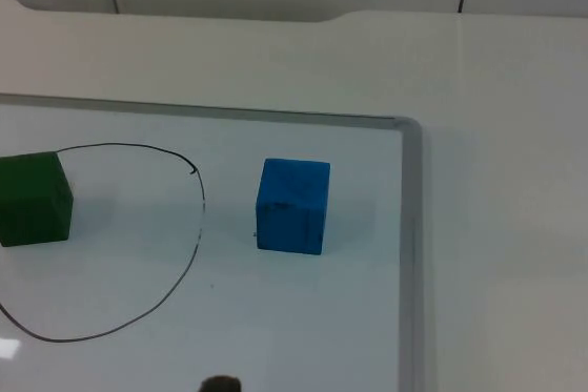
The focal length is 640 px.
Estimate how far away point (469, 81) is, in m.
0.62
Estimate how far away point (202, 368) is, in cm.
41.7
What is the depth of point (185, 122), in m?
0.59
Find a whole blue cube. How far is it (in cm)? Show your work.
Position in the image: (291, 206)
Edge pixels: (286, 251), (296, 159)
Size in the image = √((296 - 286)² + (251 - 159)²) = 93 px
True size ≈ 6.8 cm
Depth = focal length · true size / size in the image = 640 · 6.8 / 93 = 46.8 cm
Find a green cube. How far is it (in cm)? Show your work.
Position in the image: (27, 198)
Edge pixels: (21, 156), (31, 242)
Size in the image = √((31 - 21)² + (242 - 156)²) = 87 px
True size ≈ 6.5 cm
Depth = focal length · true size / size in the image = 640 · 6.5 / 87 = 47.8 cm
